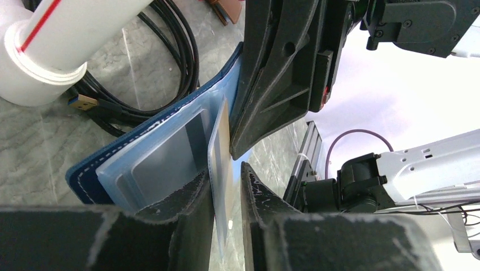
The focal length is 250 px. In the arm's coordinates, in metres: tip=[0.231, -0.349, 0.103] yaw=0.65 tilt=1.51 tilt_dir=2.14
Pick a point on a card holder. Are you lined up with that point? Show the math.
Card holder: at (158, 160)
Where the gripper would land if lowered vertically: (224, 167)
Offset right in the picture ≈ -0.036 m
Offset up in the picture ≈ -0.006 m (measured parallel to the ground, though from here the point appears above the landing spot)
Picture right, in the arm's axes = (cos(yaw), sin(yaw)) = (cos(0.65), sin(0.65)) = (0.796, 0.605)
Picture up, in the arm's axes = (-sin(yaw), cos(yaw)) = (-0.605, 0.796)
Move = offset right * picture right + offset up * picture up = -0.036 * (0.796, 0.605) + (-0.006) * (-0.605, 0.796) = (-0.025, -0.027) m
New position = tip + move = (0.231, -0.349) + (-0.025, -0.027) = (0.206, -0.376) m
Length of the move = sqrt((-0.025)^2 + (-0.027)^2) = 0.037 m
Lined up (within 0.02 m)? 0.037 >= 0.02, so no
